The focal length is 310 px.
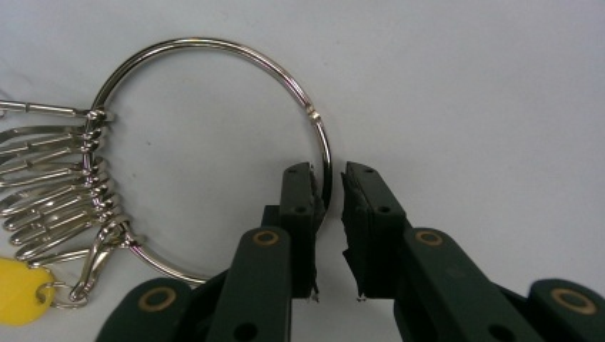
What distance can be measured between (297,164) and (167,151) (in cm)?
4.8

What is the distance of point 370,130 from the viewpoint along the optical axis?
11.1 cm

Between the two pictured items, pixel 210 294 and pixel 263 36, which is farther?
pixel 263 36

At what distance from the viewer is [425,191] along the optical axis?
4.50 inches

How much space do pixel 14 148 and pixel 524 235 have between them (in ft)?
0.610

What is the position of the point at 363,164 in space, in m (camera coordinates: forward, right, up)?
(0.113, 0.022, 0.002)

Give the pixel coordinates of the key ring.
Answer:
[214,153]

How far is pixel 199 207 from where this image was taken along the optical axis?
116 millimetres

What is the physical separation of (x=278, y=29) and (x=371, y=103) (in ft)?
0.133

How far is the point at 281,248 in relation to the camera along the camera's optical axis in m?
0.065

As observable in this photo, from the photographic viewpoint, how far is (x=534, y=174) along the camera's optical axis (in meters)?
0.113

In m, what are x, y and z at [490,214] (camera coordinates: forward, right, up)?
(0.116, 0.070, -0.016)

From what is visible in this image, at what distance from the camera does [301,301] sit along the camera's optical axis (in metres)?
0.122

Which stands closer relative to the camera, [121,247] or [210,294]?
[210,294]

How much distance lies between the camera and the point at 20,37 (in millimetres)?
106

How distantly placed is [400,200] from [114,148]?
0.106 meters

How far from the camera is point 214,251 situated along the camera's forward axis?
0.390 ft
